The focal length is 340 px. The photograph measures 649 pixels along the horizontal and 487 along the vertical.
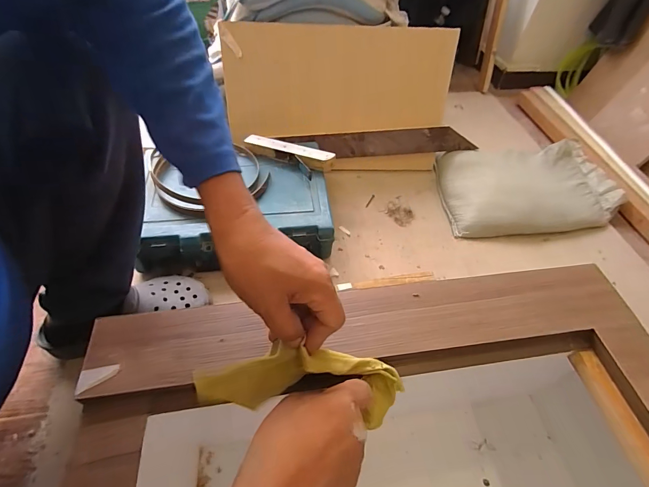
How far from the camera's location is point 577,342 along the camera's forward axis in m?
0.399

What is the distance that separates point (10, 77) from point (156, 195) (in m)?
0.414

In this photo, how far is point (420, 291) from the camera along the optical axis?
416 millimetres

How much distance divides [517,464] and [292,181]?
637mm

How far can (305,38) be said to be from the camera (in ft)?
2.575

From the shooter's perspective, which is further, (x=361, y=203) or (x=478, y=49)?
(x=478, y=49)

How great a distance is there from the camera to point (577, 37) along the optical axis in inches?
47.51

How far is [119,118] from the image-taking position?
14.58 inches

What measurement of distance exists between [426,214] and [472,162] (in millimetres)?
188

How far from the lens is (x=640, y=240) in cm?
82.8

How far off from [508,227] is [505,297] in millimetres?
446

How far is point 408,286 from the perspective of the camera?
42.2 centimetres

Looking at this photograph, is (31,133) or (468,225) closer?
(31,133)

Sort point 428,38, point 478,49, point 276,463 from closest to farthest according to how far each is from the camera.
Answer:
point 276,463, point 428,38, point 478,49

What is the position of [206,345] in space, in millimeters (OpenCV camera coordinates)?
(-127, 109, 365)

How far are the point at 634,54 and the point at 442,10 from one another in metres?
0.598

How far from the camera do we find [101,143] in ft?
1.197

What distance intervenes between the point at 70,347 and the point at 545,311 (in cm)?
71.2

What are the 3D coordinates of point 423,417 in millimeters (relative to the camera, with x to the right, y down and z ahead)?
(159, 278, 546)

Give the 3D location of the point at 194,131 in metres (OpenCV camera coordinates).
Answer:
(-0.104, -0.089, 0.271)

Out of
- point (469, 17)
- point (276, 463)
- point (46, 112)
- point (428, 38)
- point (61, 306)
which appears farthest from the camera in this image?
point (469, 17)

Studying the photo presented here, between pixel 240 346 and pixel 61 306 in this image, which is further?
pixel 61 306

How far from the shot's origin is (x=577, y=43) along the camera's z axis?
47.56 inches
